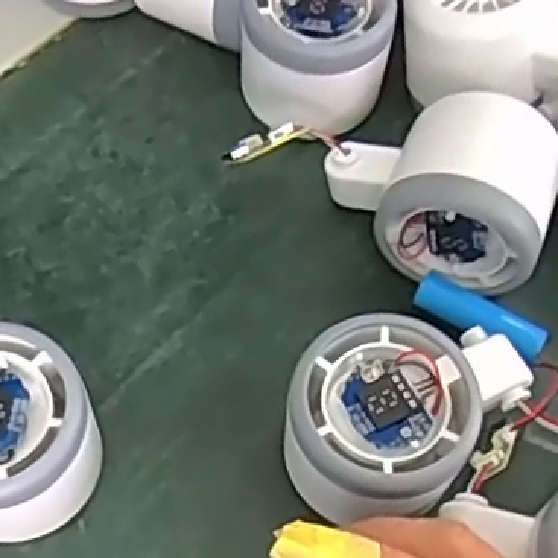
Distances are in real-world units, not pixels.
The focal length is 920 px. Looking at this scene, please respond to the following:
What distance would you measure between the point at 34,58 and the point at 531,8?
20.6 centimetres

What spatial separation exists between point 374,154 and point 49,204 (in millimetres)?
130

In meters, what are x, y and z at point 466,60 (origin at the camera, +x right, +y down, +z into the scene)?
(0.071, -0.082, 0.360)

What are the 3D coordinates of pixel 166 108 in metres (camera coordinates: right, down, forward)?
(-0.048, -0.072, 0.398)

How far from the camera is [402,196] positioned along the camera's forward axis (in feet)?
1.106

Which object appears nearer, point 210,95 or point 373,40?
point 373,40

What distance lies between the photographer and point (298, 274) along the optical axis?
360mm

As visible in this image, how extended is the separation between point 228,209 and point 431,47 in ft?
0.327

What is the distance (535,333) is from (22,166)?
0.212 metres

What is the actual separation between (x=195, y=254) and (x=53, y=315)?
59 millimetres

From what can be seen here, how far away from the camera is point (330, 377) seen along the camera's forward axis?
289 millimetres

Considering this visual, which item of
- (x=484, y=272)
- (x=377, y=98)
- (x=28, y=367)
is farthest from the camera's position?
(x=377, y=98)

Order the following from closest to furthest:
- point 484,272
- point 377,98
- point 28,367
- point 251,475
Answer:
point 28,367, point 251,475, point 484,272, point 377,98

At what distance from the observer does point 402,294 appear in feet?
1.157

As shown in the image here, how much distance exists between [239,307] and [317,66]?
9.6 cm

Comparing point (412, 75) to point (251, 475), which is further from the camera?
point (412, 75)

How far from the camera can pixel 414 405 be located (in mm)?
285

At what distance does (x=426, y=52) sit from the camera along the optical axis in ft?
1.212

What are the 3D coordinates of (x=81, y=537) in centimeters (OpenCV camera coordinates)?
(-6.7, 8.8, 30.7)

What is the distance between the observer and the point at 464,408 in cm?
28.2

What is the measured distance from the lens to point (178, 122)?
395 millimetres

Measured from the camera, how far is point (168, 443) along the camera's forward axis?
1.066 feet

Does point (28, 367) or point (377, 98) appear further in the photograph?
point (377, 98)
